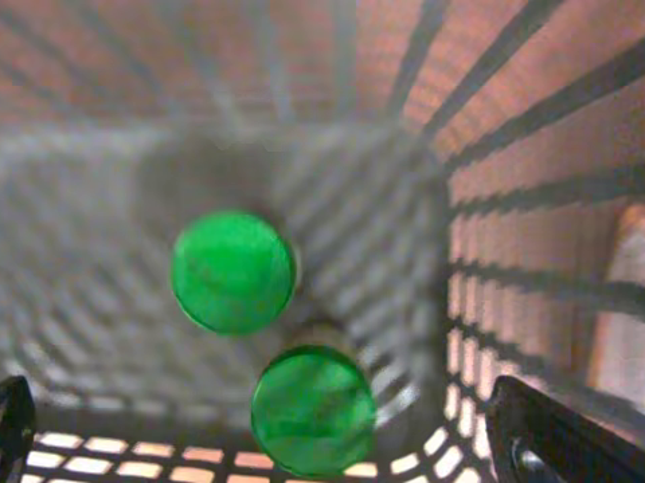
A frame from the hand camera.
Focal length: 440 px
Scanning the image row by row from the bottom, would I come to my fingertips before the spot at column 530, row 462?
No.
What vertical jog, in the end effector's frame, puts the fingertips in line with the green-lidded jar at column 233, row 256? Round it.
In the end effector's frame, the vertical correction needed to align with the green-lidded jar at column 233, row 256 is 3 centimetres down.
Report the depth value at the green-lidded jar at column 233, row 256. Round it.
The depth of the green-lidded jar at column 233, row 256 is 23 centimetres.
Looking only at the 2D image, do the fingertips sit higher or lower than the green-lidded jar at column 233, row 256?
In the 2D image, the fingertips appear lower than the green-lidded jar at column 233, row 256.
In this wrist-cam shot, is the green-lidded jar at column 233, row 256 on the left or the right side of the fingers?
From the hand's current position, the green-lidded jar at column 233, row 256 is to the left.
